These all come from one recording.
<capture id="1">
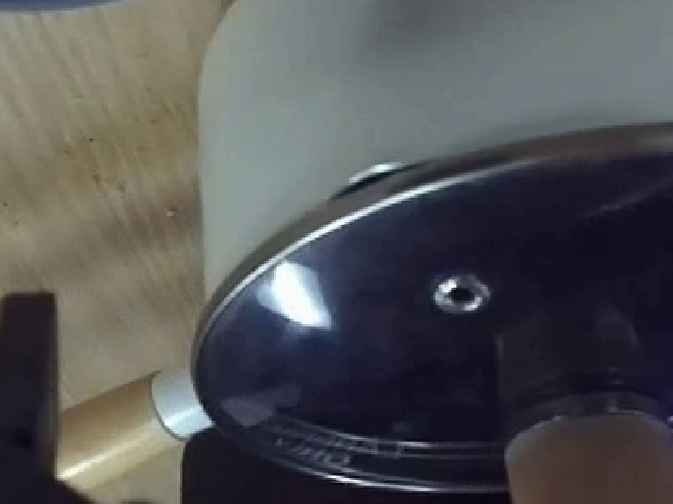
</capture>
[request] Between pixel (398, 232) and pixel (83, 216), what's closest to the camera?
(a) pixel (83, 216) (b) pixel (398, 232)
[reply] b
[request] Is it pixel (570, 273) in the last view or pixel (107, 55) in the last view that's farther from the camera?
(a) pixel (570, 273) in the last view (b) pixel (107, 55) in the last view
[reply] b
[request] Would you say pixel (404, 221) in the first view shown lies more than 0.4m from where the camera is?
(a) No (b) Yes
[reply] a
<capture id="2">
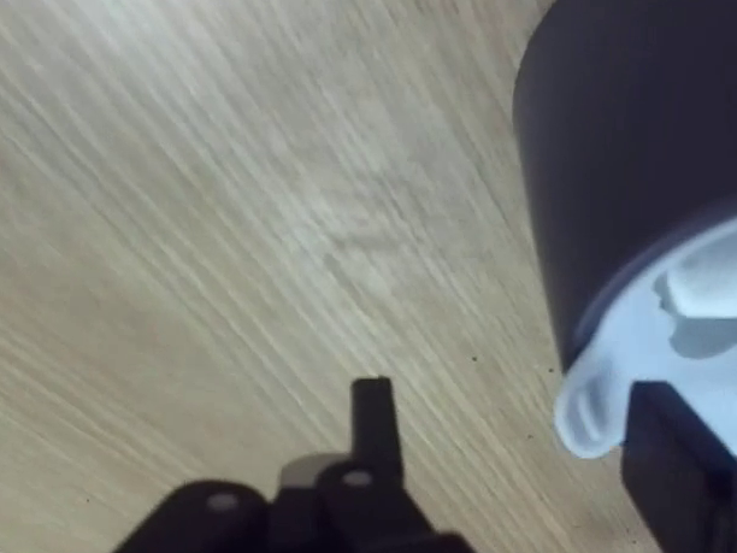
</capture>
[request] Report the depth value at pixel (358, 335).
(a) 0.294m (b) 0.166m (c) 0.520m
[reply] a
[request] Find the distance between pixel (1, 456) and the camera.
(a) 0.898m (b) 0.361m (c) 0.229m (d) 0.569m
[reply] b
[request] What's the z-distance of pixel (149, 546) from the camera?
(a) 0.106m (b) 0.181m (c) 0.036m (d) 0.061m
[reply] a
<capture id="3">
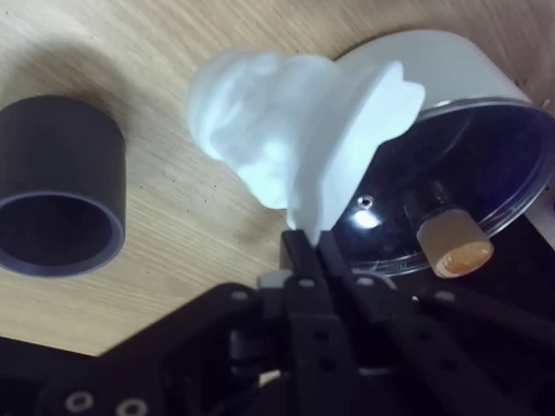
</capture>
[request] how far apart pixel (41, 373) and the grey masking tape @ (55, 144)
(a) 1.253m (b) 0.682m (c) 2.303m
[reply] c
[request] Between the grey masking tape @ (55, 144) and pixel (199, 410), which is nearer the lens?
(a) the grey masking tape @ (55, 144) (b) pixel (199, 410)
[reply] b
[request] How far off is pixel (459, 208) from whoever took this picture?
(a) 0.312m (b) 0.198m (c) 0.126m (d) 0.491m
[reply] a
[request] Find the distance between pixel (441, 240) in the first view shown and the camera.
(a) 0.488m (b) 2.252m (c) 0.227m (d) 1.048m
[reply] c
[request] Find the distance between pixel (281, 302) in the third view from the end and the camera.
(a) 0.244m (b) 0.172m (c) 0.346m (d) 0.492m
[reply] a
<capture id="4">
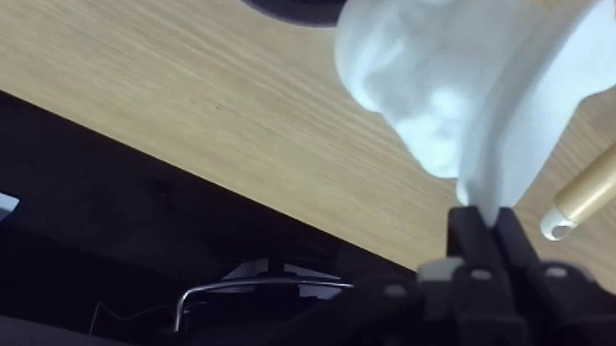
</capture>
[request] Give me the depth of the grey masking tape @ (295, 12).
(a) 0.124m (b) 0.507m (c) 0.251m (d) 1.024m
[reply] c
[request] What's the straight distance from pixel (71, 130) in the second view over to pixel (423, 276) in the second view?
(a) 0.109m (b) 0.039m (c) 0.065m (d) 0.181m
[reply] a
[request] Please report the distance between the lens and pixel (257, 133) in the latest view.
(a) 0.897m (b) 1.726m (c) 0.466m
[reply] c
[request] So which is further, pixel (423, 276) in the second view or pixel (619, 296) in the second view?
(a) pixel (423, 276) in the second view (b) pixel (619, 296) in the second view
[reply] a
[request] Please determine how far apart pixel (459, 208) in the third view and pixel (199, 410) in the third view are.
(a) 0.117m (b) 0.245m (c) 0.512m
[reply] b
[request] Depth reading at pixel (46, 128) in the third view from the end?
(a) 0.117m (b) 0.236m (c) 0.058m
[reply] b
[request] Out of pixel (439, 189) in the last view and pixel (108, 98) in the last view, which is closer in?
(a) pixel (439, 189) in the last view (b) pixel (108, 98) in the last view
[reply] b
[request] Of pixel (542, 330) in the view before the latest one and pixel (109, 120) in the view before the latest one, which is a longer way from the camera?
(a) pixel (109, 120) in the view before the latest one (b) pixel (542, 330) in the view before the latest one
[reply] a
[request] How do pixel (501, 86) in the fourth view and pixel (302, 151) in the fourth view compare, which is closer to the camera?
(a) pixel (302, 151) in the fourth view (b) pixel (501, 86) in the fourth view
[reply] b
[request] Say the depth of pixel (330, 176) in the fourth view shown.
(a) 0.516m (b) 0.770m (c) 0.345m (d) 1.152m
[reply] a
